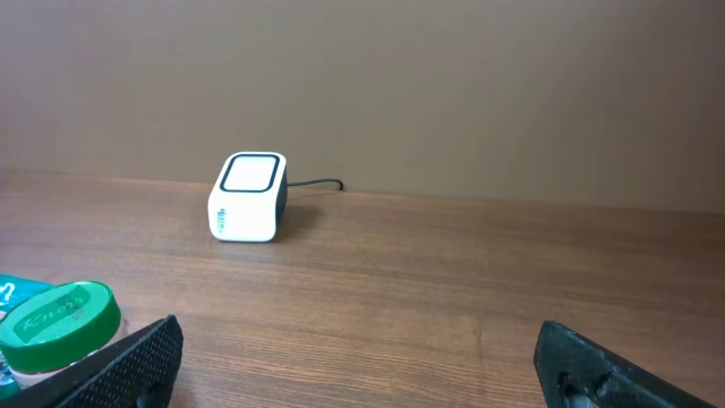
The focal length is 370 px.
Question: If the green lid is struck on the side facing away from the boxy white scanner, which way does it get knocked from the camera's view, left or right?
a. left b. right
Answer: b. right

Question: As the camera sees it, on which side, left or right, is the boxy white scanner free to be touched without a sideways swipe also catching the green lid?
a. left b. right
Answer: b. right

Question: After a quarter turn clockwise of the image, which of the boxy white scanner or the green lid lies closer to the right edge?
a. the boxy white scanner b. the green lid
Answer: a. the boxy white scanner

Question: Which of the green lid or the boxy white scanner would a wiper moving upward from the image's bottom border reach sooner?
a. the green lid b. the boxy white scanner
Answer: a. the green lid

